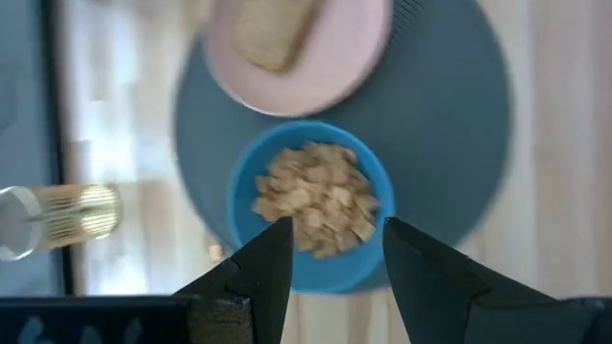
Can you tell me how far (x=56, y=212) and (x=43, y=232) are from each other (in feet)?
0.10

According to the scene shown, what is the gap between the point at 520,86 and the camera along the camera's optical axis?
283mm

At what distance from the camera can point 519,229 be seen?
0.943 feet

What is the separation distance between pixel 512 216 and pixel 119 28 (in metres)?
0.51

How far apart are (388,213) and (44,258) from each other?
516 mm

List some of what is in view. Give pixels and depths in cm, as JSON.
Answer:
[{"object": "blue bowl", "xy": [309, 203], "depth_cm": 30.8}]

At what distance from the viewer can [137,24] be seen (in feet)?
1.35

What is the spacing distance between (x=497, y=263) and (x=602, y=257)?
0.08m

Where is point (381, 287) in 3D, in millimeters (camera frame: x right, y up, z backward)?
(78, -120, -328)

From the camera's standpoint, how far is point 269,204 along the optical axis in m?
0.32

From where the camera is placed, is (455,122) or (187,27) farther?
(187,27)

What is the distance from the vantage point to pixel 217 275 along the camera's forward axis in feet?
0.22

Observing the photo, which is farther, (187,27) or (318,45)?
(187,27)

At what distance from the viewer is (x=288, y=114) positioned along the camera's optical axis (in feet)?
1.06

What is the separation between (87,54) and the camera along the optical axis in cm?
44.1

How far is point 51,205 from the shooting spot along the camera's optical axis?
0.37 m

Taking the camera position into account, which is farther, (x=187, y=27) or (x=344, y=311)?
(x=187, y=27)

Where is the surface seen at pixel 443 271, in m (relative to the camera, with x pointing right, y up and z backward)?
(0.029, -0.021, -0.067)
